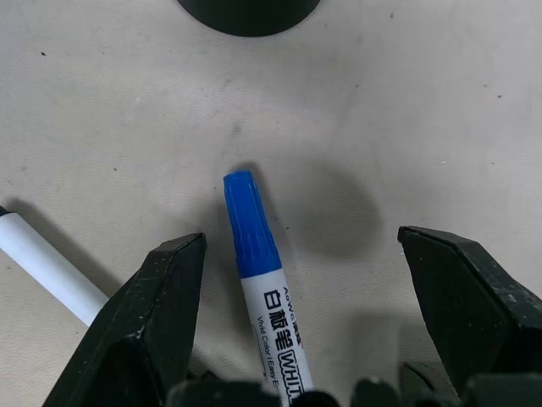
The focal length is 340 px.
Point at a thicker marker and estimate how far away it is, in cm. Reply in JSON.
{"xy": [263, 291], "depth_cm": 10.0}
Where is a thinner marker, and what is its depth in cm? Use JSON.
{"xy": [46, 268], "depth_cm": 10.1}
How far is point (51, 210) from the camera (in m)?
0.108
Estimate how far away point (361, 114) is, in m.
0.123
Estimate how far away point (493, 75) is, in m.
0.130
